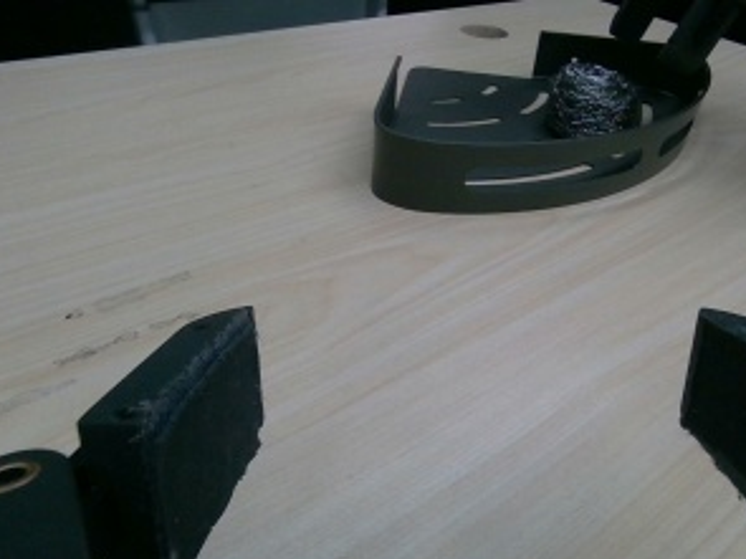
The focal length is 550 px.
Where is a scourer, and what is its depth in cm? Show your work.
Position in the image: (595, 97)
Opposite edges: (550, 98), (641, 98)
Span in pixels = 641 − 550 = 91 px
Real span ≈ 6.0 cm
Distance = focal length × real span ÷ span in pixels = 550 × 6.0 ÷ 91 = 36.3 cm
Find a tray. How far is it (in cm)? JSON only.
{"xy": [446, 178], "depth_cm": 28.5}
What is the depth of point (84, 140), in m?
0.327
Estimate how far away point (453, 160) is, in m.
0.279
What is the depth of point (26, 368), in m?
0.201
